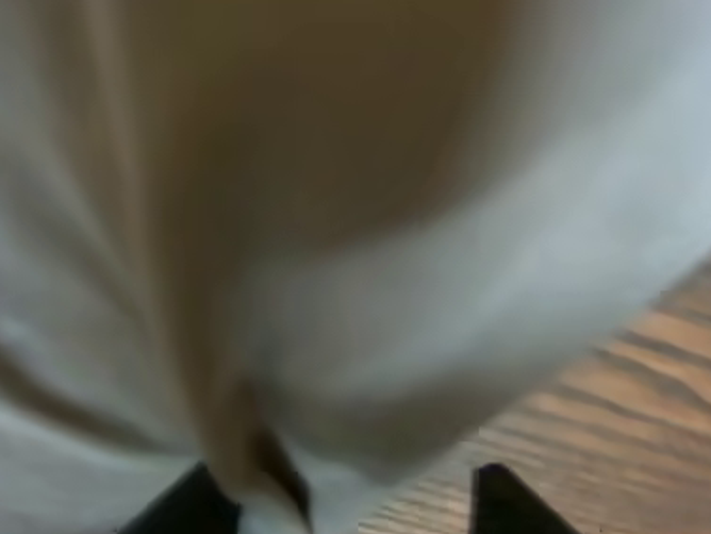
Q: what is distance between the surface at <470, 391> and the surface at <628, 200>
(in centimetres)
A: That's roughly 4.4 centimeters.
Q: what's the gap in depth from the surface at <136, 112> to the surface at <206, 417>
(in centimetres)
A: Roughly 2.1 centimeters.
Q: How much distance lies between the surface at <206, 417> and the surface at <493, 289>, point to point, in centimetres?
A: Roughly 5.9 centimeters.
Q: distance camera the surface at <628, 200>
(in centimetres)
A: Depth: 9.8 centimeters.
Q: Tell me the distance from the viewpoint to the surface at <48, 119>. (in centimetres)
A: Looks like 9.7 centimeters.
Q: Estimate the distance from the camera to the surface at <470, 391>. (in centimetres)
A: That's 11.4 centimeters.
